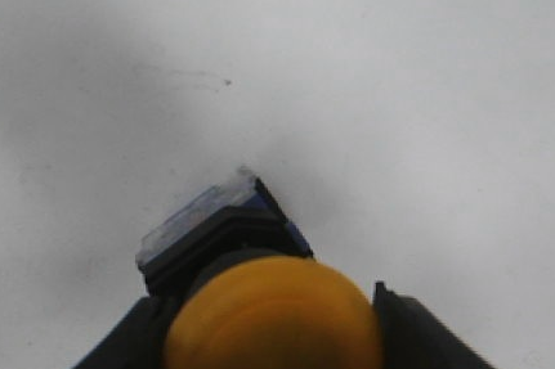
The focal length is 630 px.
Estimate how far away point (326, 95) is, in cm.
17.3
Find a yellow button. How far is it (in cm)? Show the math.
Location: (273, 352)
Edge pixels: (164, 365), (381, 365)
Size in the image = 381 - 164 = 217 px
Actual size ~ 3.7 cm
Depth = focal length * actual size / size in the image = 630 * 3.7 / 217 = 10.7 cm
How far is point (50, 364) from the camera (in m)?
0.171
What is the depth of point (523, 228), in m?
0.198
